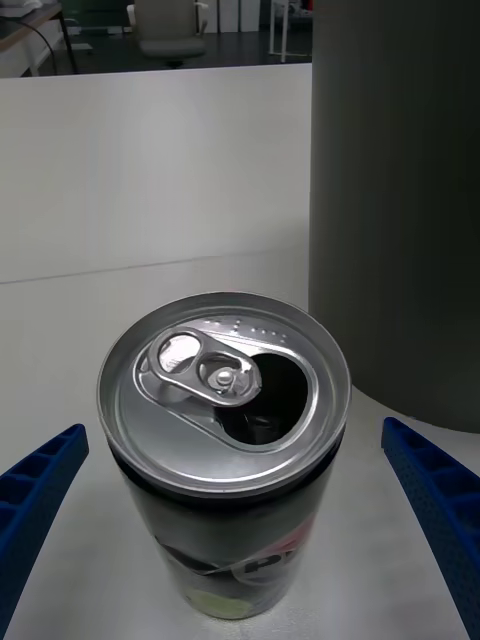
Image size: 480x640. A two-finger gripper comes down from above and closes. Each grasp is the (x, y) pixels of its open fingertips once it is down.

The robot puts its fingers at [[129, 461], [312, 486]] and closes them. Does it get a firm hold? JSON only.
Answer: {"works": false, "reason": "too_narrow"}

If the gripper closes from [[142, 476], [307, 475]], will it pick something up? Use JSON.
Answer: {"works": false, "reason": "too_narrow"}

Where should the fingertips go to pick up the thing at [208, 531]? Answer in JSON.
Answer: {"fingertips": [[80, 457], [368, 432]]}

